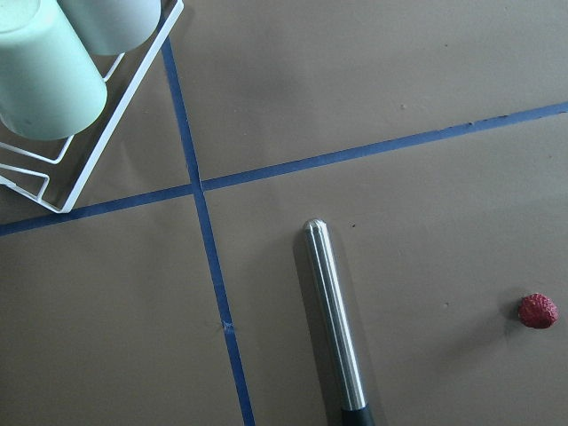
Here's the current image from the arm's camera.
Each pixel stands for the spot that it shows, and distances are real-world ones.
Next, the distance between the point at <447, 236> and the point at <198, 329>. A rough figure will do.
25 cm
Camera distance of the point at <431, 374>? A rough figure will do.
39 cm
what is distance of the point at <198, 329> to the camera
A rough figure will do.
38 cm
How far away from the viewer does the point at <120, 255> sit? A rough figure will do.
38 cm
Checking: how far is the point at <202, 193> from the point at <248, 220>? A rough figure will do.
5 cm
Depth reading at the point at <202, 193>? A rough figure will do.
38 cm
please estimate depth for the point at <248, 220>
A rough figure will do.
39 cm
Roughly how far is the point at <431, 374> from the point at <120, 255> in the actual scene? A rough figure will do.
31 cm
